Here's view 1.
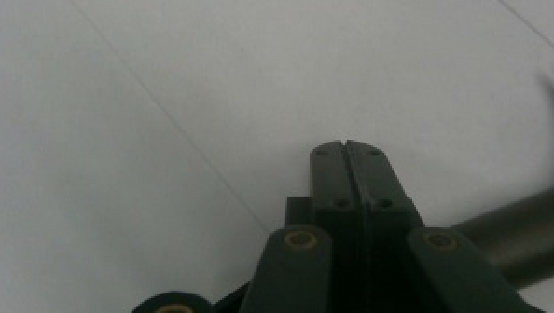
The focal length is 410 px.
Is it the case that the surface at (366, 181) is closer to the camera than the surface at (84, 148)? yes
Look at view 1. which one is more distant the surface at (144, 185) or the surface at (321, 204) surface at (144, 185)
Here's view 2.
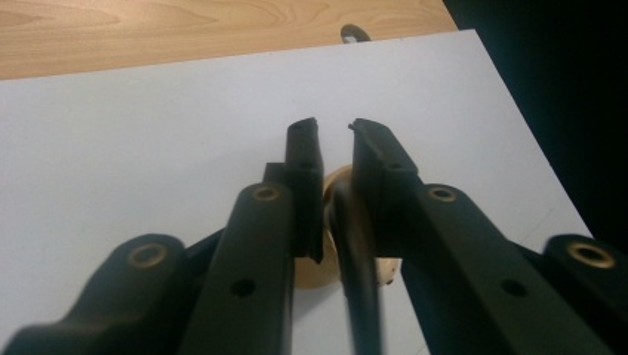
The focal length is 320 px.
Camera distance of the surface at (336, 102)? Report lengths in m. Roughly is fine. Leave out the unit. 0.32
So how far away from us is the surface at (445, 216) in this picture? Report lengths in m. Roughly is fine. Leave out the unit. 0.07
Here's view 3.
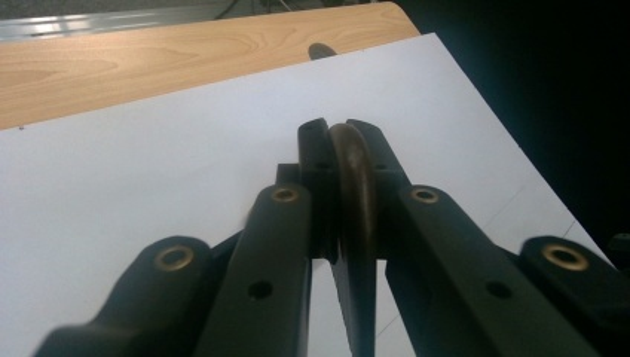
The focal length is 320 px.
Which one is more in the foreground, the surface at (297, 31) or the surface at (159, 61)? surface at (159, 61)
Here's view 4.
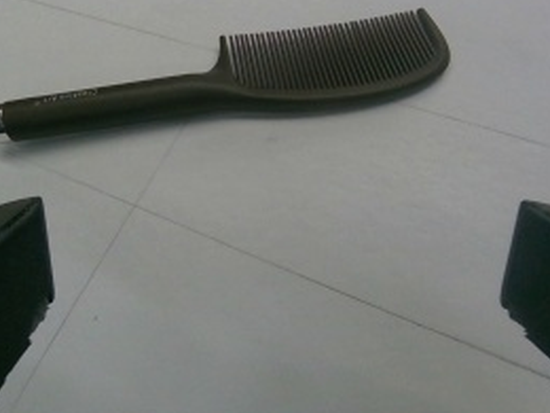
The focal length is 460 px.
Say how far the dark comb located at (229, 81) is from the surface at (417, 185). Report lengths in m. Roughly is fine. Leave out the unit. 0.09
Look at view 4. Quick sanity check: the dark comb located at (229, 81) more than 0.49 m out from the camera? no
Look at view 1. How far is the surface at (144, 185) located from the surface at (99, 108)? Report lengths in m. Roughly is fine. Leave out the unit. 0.03
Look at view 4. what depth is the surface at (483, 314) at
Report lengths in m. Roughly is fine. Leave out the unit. 0.18
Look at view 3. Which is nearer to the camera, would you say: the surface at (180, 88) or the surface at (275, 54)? surface at (180, 88)
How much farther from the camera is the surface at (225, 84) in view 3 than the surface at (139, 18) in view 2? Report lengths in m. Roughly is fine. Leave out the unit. 0.07
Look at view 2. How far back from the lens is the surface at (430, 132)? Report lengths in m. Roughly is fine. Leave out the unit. 0.38
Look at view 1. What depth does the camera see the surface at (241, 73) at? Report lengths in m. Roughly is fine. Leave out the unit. 0.12
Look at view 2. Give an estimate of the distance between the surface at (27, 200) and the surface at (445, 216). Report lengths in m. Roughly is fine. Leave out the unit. 0.22
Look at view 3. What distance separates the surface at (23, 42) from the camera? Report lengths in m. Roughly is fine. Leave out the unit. 0.29
